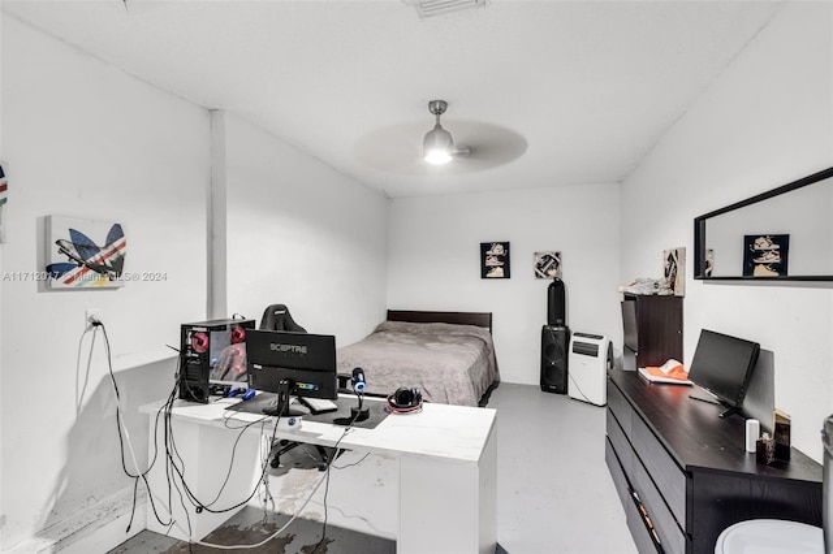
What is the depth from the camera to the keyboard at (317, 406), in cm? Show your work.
Edges: (297, 401), (337, 405)
True size across the line of sight: about 21.4 cm
Size in pixels = sqrt((337 - 297)^2 + (405 - 401)^2) = 40 px
Focal length: about 380 px
Depth = focal length * true size / size in pixels = 380 * 21.4 / 40 = 203.3 cm
